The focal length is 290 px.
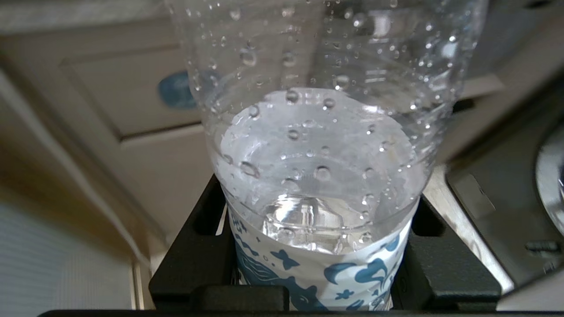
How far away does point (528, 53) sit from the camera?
80.5 centimetres

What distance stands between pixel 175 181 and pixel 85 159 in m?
0.208

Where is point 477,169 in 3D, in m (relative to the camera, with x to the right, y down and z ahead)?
(0.734, 0.030, 1.062)

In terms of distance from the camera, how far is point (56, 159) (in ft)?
1.441

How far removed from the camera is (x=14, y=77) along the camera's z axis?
0.340 metres

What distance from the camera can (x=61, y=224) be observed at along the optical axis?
0.533 metres

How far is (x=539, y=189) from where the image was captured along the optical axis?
2.867ft

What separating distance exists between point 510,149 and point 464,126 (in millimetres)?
176

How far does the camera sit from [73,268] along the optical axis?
1.794ft

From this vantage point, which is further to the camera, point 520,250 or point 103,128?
point 520,250

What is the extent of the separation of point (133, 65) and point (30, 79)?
0.116m

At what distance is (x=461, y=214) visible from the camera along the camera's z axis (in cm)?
116.9

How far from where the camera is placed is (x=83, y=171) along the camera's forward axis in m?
0.503

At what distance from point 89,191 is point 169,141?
0.553ft

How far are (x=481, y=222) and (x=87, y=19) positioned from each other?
132.6 cm

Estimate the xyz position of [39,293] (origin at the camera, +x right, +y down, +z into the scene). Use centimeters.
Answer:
(-36.8, 20.1, 43.8)

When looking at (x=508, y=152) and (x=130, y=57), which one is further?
(x=508, y=152)

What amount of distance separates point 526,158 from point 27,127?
1211 millimetres

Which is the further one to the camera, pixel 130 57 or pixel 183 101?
pixel 183 101

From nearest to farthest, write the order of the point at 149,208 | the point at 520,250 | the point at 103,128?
1. the point at 103,128
2. the point at 149,208
3. the point at 520,250

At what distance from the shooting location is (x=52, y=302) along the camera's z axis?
460 millimetres

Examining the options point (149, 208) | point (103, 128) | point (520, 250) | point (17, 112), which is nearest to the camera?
point (17, 112)

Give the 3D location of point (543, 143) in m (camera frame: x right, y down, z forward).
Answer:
(0.766, -0.054, 0.831)
